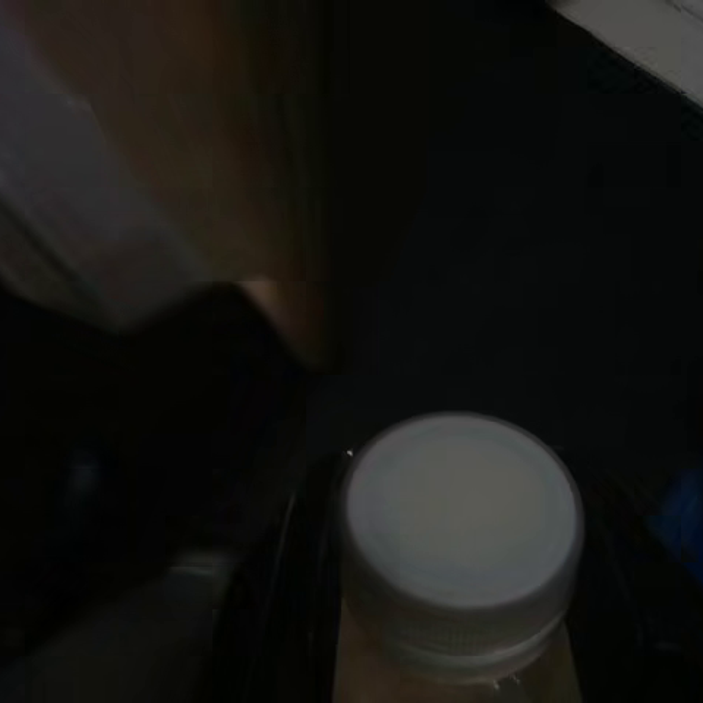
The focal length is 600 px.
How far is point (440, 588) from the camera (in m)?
0.071
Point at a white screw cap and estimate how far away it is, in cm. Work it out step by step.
Location: (462, 527)
Endpoints: (343, 549), (582, 549)
Span in the image = 582 - 343 = 239 px
Physical span ≈ 3.0 cm
Depth = focal length * physical span / span in the image = 600 * 3.0 / 239 = 7.5 cm
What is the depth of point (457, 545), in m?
0.075
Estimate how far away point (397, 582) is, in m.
0.072
